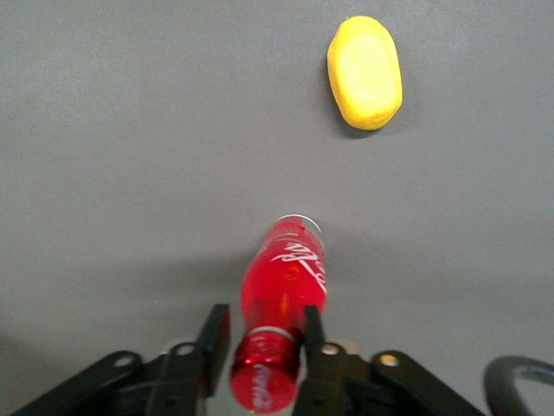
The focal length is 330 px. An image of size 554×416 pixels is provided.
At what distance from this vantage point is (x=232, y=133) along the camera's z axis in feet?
0.962

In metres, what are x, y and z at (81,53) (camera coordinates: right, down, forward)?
(-0.172, -0.134, 0.286)

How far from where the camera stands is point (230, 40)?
27.8 cm

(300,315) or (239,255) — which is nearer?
(300,315)

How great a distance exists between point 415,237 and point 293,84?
0.175 m

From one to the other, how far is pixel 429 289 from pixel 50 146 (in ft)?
1.234

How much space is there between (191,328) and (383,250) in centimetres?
20.3

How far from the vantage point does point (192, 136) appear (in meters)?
0.295

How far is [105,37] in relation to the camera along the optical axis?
28.2 cm

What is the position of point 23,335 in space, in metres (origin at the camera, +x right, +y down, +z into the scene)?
(-0.268, 0.133, 0.344)

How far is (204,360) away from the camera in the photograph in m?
0.114

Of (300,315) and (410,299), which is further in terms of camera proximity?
(410,299)

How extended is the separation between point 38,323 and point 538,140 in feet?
1.661

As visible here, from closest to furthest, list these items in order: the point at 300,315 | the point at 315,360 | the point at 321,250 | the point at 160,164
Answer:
the point at 315,360 < the point at 300,315 < the point at 321,250 < the point at 160,164

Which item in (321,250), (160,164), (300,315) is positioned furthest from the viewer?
(160,164)

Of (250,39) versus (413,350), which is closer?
(250,39)

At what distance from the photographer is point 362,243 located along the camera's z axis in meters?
0.308

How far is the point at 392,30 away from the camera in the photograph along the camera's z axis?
271 millimetres

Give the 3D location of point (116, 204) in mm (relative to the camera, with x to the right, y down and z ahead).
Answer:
(-154, -3, 311)

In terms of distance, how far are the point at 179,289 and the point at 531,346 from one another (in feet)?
1.138

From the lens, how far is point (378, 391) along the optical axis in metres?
0.095

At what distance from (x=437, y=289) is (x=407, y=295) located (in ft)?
0.094

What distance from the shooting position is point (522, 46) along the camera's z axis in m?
0.269
